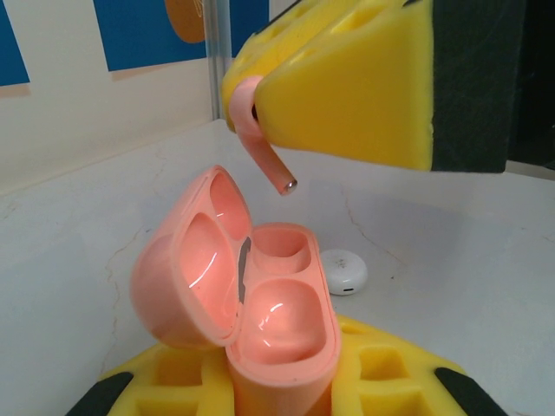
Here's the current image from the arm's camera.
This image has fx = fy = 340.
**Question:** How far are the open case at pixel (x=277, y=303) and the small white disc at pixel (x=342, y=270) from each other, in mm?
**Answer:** 227

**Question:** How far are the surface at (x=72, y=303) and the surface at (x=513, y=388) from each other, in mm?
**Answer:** 334

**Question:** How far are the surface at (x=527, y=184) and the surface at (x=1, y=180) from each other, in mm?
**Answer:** 752

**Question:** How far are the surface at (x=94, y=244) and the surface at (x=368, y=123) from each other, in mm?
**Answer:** 357

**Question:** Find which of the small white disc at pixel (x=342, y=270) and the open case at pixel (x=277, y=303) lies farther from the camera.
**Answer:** small white disc

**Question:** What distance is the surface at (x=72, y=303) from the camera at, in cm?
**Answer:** 28

